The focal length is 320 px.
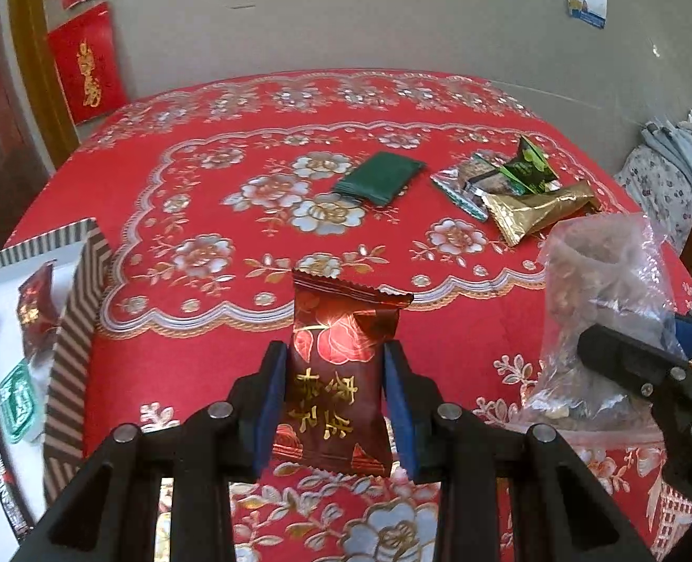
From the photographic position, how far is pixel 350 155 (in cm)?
32.0

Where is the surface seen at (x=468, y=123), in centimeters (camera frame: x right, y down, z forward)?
(18.0, -22.5, 40.3)

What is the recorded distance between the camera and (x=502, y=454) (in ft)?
0.217

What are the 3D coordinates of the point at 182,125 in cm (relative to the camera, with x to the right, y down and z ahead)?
(-23.4, -22.2, 38.1)

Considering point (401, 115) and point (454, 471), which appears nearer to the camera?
point (454, 471)

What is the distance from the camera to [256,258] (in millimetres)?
222

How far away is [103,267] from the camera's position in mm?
201

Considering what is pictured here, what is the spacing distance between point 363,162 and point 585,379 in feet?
0.860

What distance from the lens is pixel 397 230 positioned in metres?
0.247

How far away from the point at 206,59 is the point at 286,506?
714 millimetres

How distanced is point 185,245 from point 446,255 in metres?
0.200

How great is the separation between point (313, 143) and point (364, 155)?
0.201 ft

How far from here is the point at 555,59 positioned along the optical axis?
1.881 feet

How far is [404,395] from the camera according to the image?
8.9 cm

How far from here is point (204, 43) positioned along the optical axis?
1.536ft

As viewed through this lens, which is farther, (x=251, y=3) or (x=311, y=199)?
(x=251, y=3)

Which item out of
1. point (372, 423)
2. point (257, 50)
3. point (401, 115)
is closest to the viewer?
point (372, 423)

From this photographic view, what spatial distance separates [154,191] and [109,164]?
0.142 meters

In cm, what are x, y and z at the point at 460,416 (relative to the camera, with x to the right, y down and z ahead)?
(3.0, 3.6, 7.6)

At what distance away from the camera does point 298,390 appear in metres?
0.110

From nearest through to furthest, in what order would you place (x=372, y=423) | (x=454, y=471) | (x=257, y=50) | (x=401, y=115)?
(x=454, y=471) → (x=372, y=423) → (x=401, y=115) → (x=257, y=50)

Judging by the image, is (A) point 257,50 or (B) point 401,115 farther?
(A) point 257,50

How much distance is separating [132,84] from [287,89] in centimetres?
36.7
